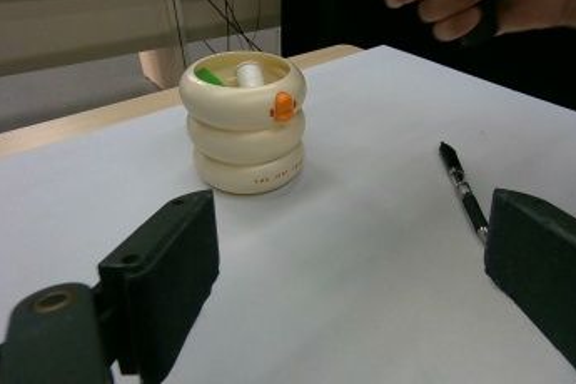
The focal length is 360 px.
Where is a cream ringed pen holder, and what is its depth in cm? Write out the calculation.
Location: (239, 72)
Edges: (242, 52), (242, 192)
Apparent span = 192 − 52 = 140 px
Physical span ≈ 12.7 cm
Depth = focal length × physical span ÷ apparent span = 360 × 12.7 ÷ 140 = 32.7 cm
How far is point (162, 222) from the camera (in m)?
0.080
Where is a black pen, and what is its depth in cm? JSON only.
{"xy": [448, 154], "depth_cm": 37.9}
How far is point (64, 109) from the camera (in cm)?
180.2
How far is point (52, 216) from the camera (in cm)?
28.9
